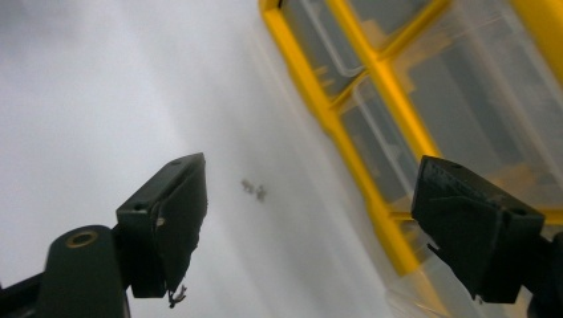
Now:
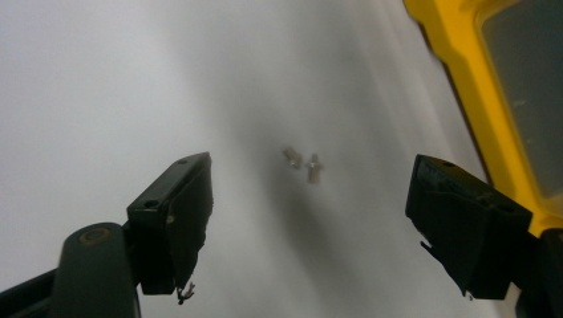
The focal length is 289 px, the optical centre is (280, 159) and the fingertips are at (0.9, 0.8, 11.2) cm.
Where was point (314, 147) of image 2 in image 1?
[260, 180]
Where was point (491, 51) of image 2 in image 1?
[345, 129]
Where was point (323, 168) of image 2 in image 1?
[267, 193]
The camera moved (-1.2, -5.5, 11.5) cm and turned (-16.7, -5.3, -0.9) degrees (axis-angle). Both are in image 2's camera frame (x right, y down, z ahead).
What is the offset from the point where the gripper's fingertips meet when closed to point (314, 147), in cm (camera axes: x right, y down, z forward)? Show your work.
Same point in image 1: (260, 180)
Lens distortion: small
Corrected for the turn = (260, 180) rotated by (16.7, 5.3, 0.9) degrees = (287, 95)
Parallax in y = 95 − 147 = -52 px
Pixels from centre = 95 − 159 = -64 px
Depth = (focal length × move down − pixels from centre × move ahead) / parallax = (289 × (-5.5) − (-64) × 11.5) / (-52) = (-1589.5 − (-736)) / (-52) = -853.5 / (-52) = 16.4 cm
Right of the camera = (x − centre x) × depth / focal length = (314 − 280) × 16.4 / 289 = 1.9 cm
Down from the camera = (y − centre y) × depth / focal length = (147 − 159) × 16.4 / 289 = -0.7 cm
From the fingertips = (right, down, depth) − fingertips = (1.9, -0.7, 16.4) − (0.9, 0.8, 11.2) = (1.0, -1.5, 5.2) cm
Is that point where the fingertips would close? no
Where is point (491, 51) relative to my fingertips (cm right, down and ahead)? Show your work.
Same point in image 1: (345, 129)
Lens distortion: small
Corrected for the turn = (345, 129) rotated by (16.7, 5.3, 0.9) degrees = (382, 38)
Parallax in x = 382 − 491 = -109 px
Pixels from centre = 382 − 280 = 102 px
Depth = (focal length × move right − pixels from centre × move ahead) / parallax = (289 × (-1.2) − 102 × 11.5) / (-109) = (-346.8 − 1173) / (-109) = -1519.8 / (-109) = 13.9 cm
Right of the camera ≈ 10.3 cm
Down from the camera ≈ -5.3 cm
From the fingertips = (right, down, depth) − fingertips = (10.3, -5.3, 13.9) − (0.9, 0.8, 11.2) = (9.4, -6.1, 2.7) cm
Is that point where the fingertips would close? no
